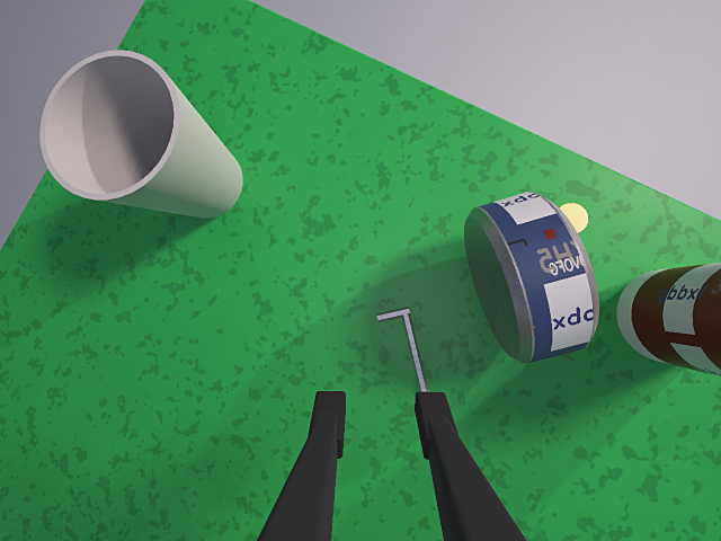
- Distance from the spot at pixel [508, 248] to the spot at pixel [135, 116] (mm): 226
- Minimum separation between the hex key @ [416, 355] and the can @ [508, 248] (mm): 44
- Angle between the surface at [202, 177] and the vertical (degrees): 7
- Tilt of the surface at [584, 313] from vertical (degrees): 60
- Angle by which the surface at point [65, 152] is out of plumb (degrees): 8
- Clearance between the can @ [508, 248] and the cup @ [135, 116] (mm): 149
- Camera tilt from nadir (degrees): 9
